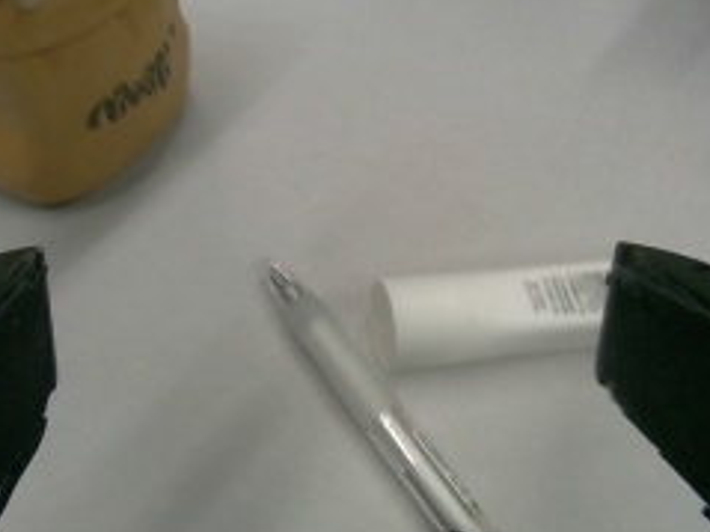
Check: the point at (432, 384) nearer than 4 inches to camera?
No
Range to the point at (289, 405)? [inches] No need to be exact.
It's roughly 7 inches from the lens.
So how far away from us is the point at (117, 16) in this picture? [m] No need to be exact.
Looks like 0.15 metres.
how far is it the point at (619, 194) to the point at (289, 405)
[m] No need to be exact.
Around 0.13 metres, point to point.
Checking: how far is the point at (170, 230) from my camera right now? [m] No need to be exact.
I'd estimate 0.19 metres.
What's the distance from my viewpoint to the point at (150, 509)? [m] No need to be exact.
The point at (150, 509) sits about 0.16 metres away.
